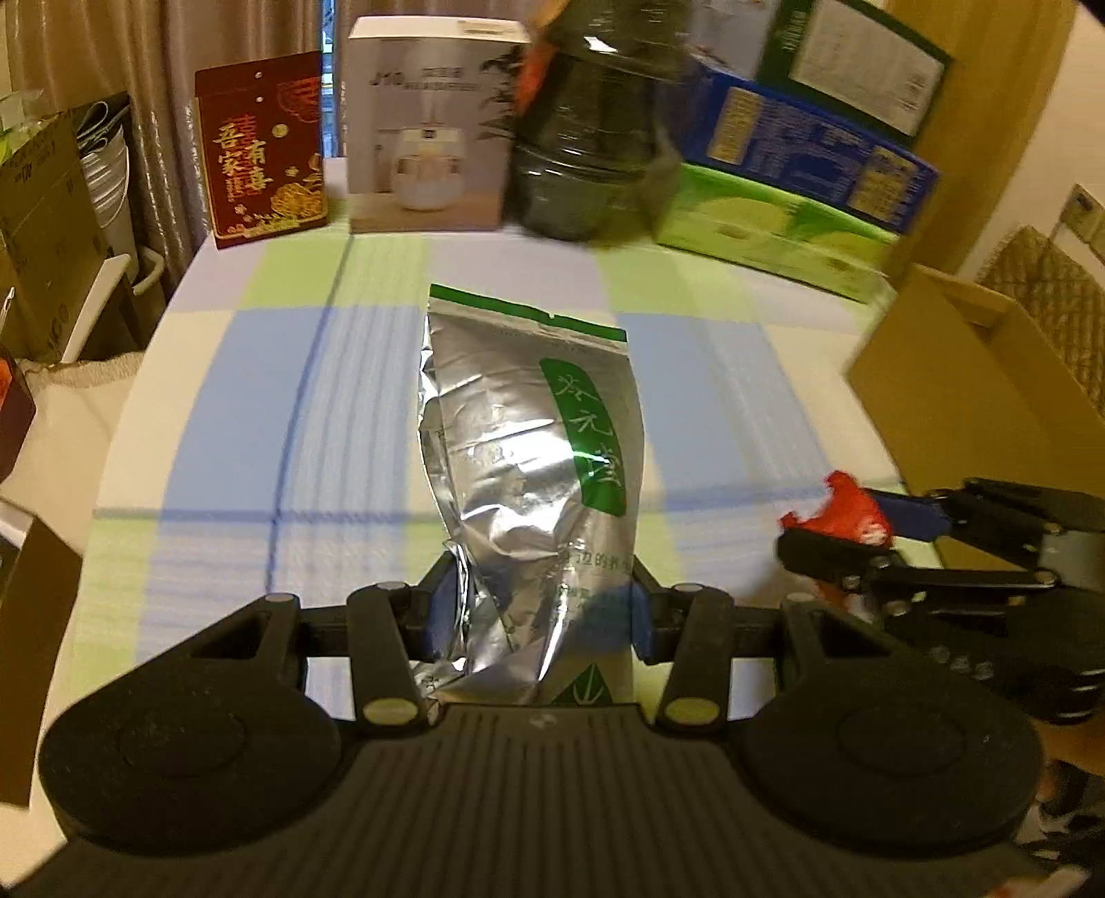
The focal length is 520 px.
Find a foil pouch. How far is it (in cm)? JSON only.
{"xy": [531, 434], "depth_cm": 14.0}
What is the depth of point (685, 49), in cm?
29.7
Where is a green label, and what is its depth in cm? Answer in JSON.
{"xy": [588, 425], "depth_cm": 14.5}
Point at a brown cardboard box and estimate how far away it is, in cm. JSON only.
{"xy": [965, 391], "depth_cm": 27.1}
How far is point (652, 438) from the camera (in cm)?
32.2
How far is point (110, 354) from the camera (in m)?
0.854
